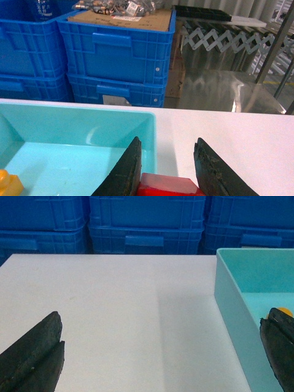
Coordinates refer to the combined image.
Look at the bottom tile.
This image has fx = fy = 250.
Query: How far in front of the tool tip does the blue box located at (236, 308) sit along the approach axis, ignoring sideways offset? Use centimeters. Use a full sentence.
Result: The axial distance from the jaws to the blue box located at (236, 308) is 20 cm.
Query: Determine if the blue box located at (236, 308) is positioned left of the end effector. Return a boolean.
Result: false
